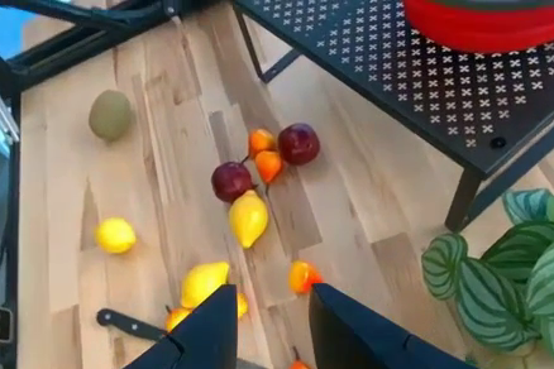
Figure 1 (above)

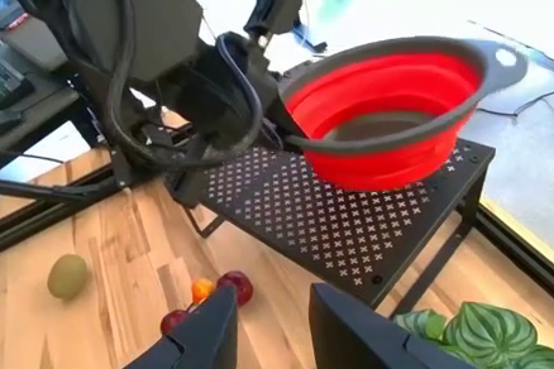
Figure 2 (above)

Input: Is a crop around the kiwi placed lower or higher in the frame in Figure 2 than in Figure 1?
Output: Lower
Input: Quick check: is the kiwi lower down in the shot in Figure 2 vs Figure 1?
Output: Yes
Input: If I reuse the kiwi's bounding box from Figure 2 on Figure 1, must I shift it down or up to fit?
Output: Up
